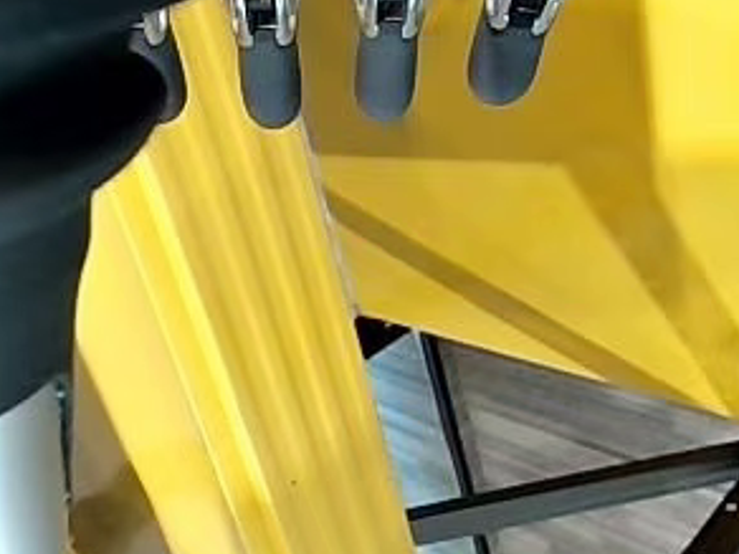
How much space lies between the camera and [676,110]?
1.574 ft

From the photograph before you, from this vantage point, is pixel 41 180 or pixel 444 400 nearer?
pixel 41 180

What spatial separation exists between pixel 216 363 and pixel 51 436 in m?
0.12

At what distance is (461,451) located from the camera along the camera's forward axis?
1.07m

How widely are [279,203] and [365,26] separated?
58 millimetres

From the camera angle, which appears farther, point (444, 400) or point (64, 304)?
point (444, 400)

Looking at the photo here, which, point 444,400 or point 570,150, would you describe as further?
point 444,400

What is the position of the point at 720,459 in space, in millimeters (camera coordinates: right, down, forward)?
(241, 125, 563)

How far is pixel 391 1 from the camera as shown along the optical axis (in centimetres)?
15.3

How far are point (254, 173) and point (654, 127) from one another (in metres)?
0.37

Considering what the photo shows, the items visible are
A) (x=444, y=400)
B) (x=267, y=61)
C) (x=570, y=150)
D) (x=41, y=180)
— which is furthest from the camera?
(x=444, y=400)

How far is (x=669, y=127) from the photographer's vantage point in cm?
48.8

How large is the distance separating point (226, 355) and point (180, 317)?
15mm

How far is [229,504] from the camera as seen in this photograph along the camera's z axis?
0.754ft

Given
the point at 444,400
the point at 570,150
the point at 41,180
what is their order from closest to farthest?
the point at 41,180, the point at 570,150, the point at 444,400

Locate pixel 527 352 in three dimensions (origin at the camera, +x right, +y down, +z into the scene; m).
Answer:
(0.134, 0.064, 0.680)

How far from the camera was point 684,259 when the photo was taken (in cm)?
52.6

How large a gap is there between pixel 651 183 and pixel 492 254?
164 millimetres

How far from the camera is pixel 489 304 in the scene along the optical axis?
2.246 ft

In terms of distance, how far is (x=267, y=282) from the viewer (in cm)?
20.5

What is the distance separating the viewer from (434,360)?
1.02 meters

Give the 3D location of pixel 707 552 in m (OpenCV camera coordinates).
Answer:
(0.201, 0.164, 0.490)

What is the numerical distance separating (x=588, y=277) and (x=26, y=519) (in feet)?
1.80
